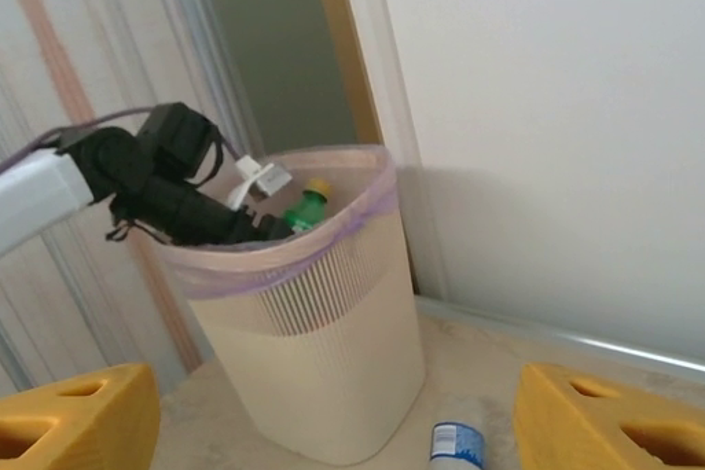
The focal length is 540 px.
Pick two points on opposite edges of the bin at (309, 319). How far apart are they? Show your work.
Physical size: about 24.3 cm
Opposite edges: (221, 361), (407, 260)
Size in pixels = sqrt((407 - 221)^2 + (361 - 260)^2) = 212 px
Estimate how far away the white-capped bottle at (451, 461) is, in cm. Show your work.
Physical size: about 5.4 cm
Opposite edges: (429, 461), (484, 461)
Size in pixels = 484 - 429 = 55 px
Depth = focal length * physical size / size in pixels = 540 * 5.4 / 55 = 53.0 cm
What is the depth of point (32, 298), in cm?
74.2
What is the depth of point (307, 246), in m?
0.491
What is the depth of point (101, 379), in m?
0.084
